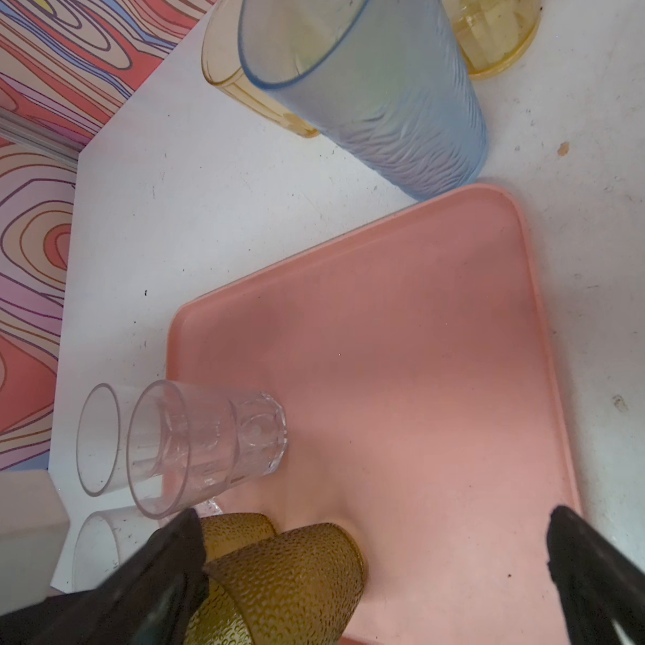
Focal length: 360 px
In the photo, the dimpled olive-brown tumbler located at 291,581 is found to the left of the gripper.
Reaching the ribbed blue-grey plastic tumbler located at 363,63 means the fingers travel 0.5 cm left, 10.8 cm up and 9.9 cm forward.
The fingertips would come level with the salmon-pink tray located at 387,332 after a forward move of 17.0 cm.
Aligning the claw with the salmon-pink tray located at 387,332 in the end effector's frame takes 0.9 cm right and 3.6 cm down.
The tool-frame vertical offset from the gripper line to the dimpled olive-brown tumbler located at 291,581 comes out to 11.1 cm down.
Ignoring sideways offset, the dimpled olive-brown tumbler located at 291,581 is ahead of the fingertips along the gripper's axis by 5.0 cm.
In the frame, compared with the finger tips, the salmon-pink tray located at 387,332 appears higher.
